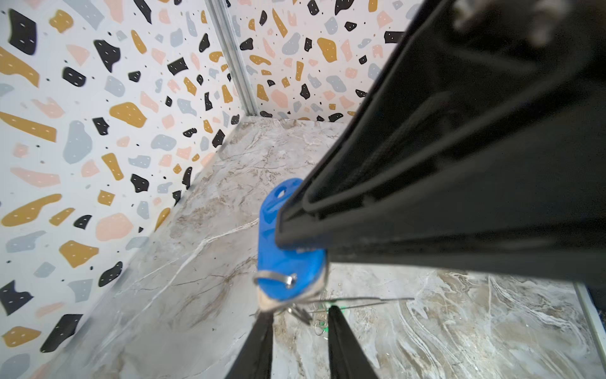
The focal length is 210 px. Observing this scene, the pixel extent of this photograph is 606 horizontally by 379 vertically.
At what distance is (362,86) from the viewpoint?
0.569m

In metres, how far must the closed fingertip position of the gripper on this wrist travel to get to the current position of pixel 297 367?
0.255

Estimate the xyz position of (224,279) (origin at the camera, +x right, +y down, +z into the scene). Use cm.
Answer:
(-13.3, 13.3, 38.0)

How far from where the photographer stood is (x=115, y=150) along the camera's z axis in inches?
15.70

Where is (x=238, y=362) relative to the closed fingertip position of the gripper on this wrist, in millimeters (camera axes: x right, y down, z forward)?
(-18, -4, -29)

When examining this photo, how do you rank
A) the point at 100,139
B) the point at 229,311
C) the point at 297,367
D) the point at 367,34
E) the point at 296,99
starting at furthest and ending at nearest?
1. the point at 296,99
2. the point at 367,34
3. the point at 100,139
4. the point at 229,311
5. the point at 297,367

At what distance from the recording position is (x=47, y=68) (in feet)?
1.001

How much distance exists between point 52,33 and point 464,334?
0.701m

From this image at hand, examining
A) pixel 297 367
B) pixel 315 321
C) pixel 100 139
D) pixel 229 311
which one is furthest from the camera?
pixel 100 139

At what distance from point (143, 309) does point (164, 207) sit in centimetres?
22.0

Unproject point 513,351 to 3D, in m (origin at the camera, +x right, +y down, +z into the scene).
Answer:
(0.273, 0.178, 0.266)

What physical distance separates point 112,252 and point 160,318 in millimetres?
176

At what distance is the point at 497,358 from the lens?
26.5 centimetres

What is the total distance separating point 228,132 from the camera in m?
0.671

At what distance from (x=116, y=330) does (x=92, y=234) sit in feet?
0.543

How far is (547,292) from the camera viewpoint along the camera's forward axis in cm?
29.6

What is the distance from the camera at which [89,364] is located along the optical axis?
33.1 cm

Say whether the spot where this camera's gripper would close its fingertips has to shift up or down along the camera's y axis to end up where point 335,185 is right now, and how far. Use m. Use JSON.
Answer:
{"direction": "up", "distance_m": 0.055}

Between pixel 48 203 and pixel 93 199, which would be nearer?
pixel 48 203

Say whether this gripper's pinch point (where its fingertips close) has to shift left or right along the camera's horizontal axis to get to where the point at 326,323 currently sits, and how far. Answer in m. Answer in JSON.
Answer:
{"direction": "right", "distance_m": 0.042}

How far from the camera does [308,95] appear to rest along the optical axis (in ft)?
2.113

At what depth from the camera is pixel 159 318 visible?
0.357 meters

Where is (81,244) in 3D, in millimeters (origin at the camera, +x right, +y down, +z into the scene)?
(-384, 72, 372)

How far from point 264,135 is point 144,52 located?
0.990ft

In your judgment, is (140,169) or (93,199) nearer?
(93,199)

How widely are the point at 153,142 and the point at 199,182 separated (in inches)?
5.14

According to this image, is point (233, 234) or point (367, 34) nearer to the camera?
point (233, 234)
